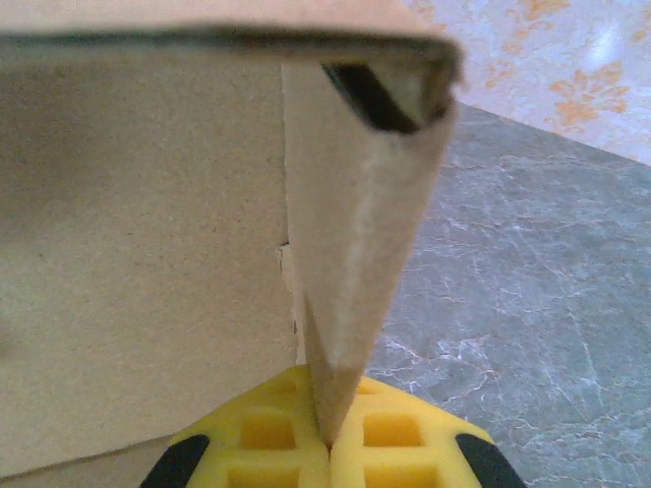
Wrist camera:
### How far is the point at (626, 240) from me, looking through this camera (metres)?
0.271

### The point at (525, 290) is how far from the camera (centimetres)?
22.5

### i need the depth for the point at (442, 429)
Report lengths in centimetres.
6.5

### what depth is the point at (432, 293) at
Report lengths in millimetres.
209

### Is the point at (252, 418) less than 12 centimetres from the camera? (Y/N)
Y.

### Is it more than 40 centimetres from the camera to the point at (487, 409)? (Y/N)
N.

